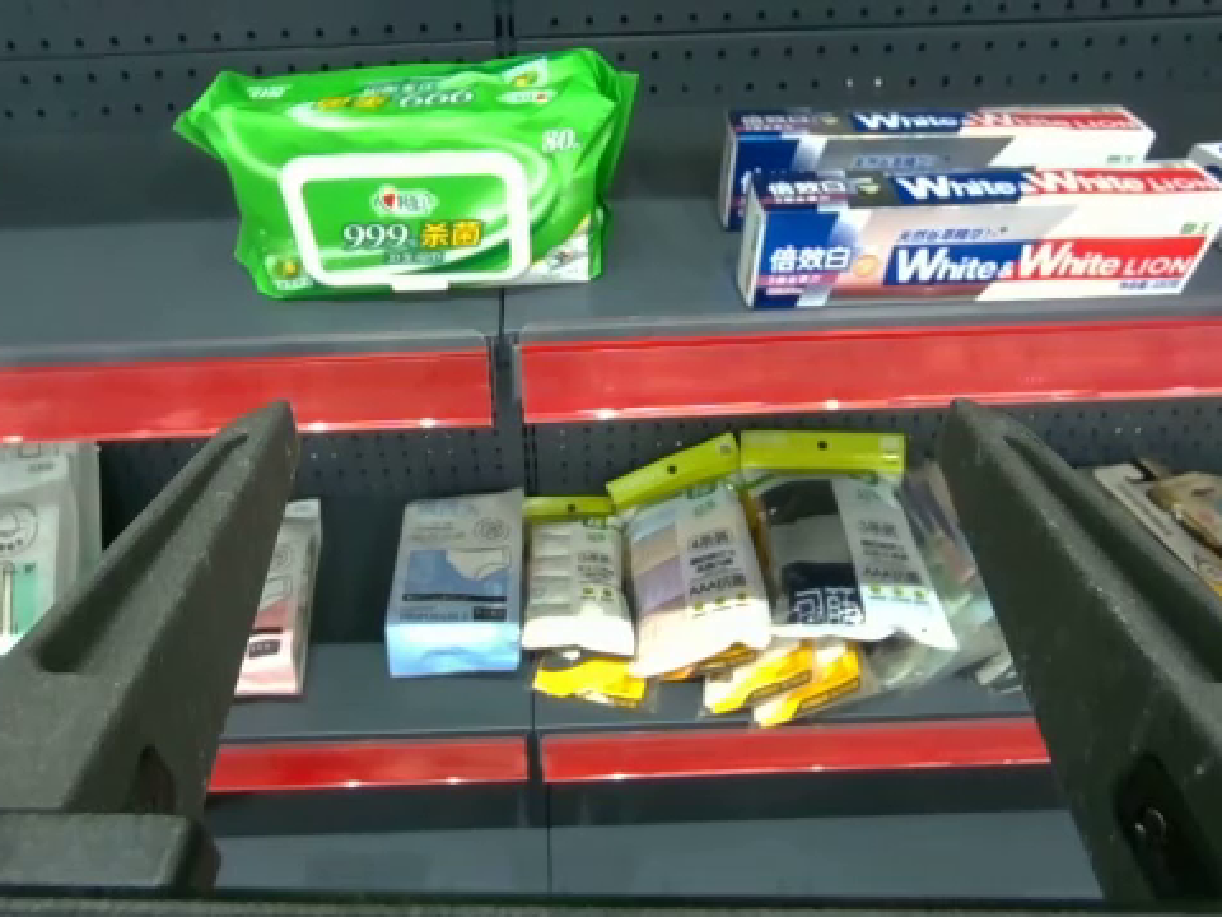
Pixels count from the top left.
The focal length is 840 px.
is the green wipes pack at (426, 169) thinner than 200 millimetres across
Answer: Yes.
How long do you think the green wipes pack at (426, 169) is? Report lengths in millimeters. Number only.
Answer: 183
